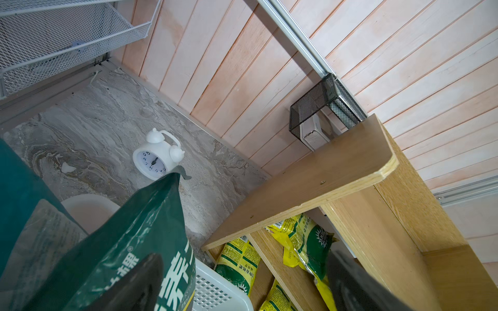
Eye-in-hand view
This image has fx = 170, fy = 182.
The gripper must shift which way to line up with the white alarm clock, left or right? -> To line up with the white alarm clock, the gripper must shift left.
